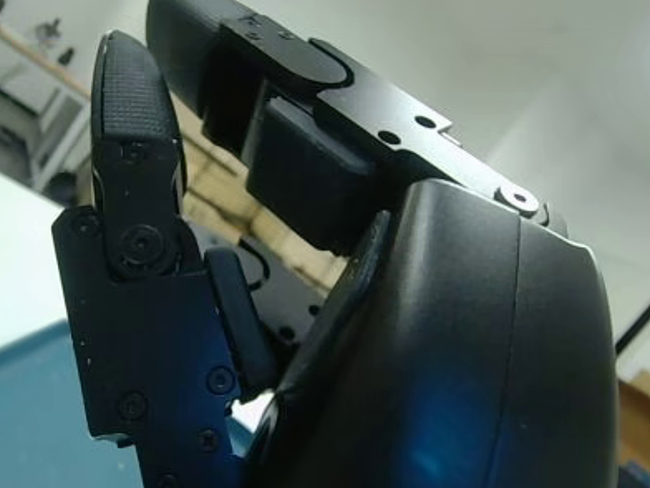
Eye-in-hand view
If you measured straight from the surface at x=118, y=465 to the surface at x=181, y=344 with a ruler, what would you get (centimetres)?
The distance is about 20.7 centimetres.

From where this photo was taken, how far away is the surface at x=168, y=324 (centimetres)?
It's roughly 7.5 centimetres from the lens.

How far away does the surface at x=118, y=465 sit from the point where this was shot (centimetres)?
Around 23.7 centimetres.

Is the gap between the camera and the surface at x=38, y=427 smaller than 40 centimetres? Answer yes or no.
Yes.

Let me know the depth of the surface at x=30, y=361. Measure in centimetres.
It's roughly 26.0 centimetres from the lens.

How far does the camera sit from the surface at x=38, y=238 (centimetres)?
Roughly 42.9 centimetres from the viewpoint.

